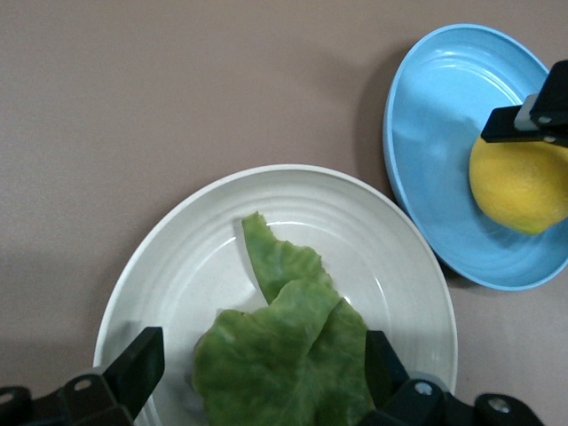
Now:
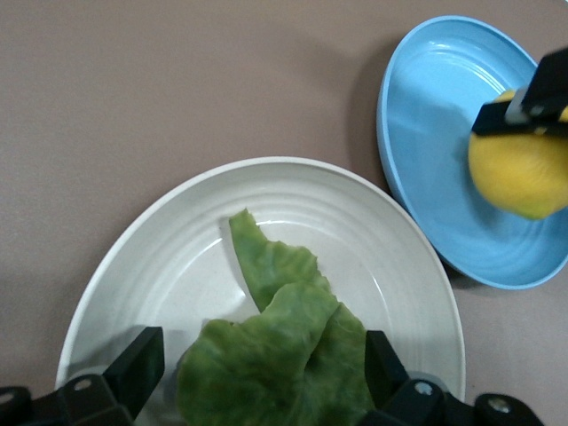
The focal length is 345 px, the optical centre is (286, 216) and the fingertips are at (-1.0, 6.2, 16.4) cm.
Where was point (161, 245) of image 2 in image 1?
[181, 243]
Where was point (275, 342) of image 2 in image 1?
[280, 331]
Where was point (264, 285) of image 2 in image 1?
[273, 280]
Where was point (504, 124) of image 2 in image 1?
[513, 131]
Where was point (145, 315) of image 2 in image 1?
[166, 303]
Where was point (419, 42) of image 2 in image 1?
[428, 50]
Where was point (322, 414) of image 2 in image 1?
[323, 397]
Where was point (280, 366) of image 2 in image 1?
[284, 353]
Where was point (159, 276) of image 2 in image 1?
[179, 270]
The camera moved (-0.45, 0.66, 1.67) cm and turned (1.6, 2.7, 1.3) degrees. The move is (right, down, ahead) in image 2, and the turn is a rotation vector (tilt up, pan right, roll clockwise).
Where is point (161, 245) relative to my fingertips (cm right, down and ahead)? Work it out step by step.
Match in image 1: (181, 243)
Lens distortion: small
Corrected for the turn = (181, 243) rotated by (-1.6, -2.7, -1.3) degrees = (163, 256)
Disparity in y = 256 - 245 = 11 px
Pixels from centre = 256 - 216 = 40 px
Depth = (focal length * move down - pixels from centre * move ahead) / disparity = (345 * 0.66 - 40 * 1.67) / 11 = (227.7 - 66.8) / 11 = 160.9 / 11 = 14.6 cm
Right of the camera = (x - centre x) * depth / focal length = (161 - 286) * 14.6 / 345 = -5.3 cm
Down from the camera = (y - centre y) * depth / focal length = (245 - 216) * 14.6 / 345 = 1.2 cm
From the fingertips = (right, down, depth) - fingertips = (-5.3, 1.2, 14.6) - (-1.0, 6.2, 16.4) = (-4.3, -5.0, -1.8) cm
Between the fingers? no
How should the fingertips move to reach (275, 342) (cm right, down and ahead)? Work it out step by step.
Match in image 1: (280, 331)
Lens distortion: small
Corrected for the turn = (280, 331) rotated by (-1.6, -2.7, -1.3) degrees = (266, 342)
Disparity in x = 266 - 275 = -9 px, too small to triangulate
Depth ≈ 15.4 cm
Right of the camera = (x - centre x) * depth / focal length = (275 - 286) * 15.4 / 345 = -0.5 cm
Down from the camera = (y - centre y) * depth / focal length = (342 - 216) * 15.4 / 345 = 5.6 cm
From the fingertips = (right, down, depth) - fingertips = (-0.5, 5.6, 15.4) - (-1.0, 6.2, 16.4) = (0.5, -0.6, -1.0) cm
Between the fingers? yes
